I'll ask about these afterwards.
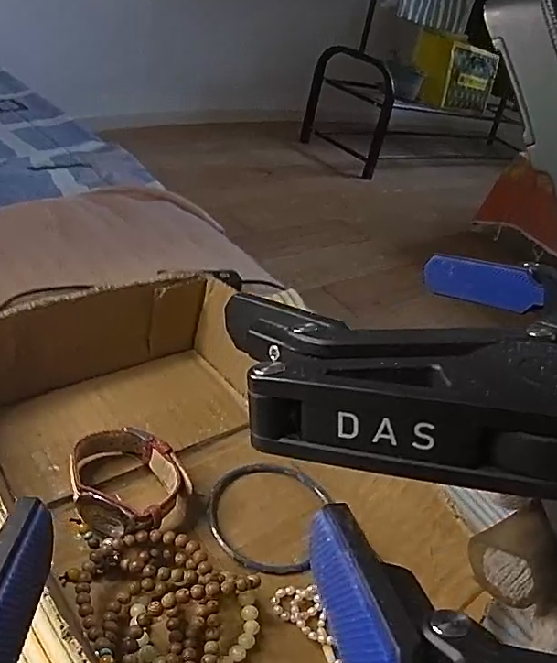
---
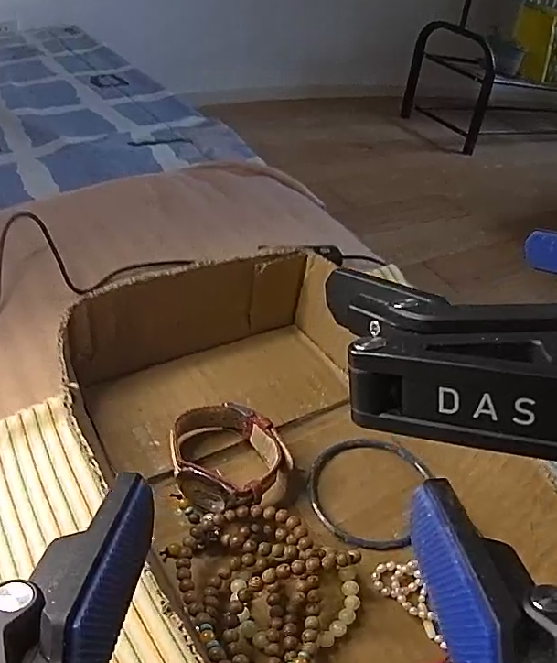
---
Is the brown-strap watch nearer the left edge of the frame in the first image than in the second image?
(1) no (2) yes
(2) yes
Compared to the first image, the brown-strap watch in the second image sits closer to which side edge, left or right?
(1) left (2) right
(2) right
